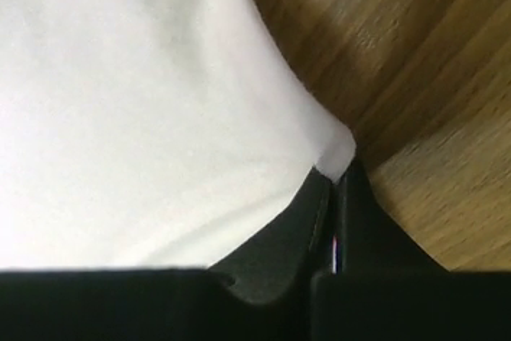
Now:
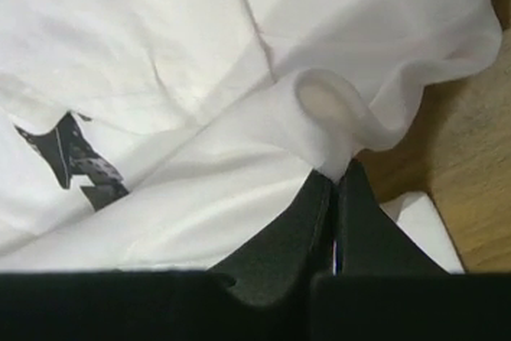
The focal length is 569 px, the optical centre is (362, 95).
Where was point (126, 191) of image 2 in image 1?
out of view
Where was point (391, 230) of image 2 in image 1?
on the gripper
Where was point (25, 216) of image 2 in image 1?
out of view
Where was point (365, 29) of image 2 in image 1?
out of view
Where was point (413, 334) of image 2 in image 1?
on the gripper
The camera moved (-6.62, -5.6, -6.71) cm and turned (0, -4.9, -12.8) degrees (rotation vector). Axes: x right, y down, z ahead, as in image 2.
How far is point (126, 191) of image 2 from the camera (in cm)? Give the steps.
Same point in image 1: out of view, so can't triangulate
Depth by eye ≈ 30.2 cm
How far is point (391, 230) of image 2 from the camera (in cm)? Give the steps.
Same point in image 1: it moves with the camera, so can't triangulate
Depth by eye ≈ 9.5 cm
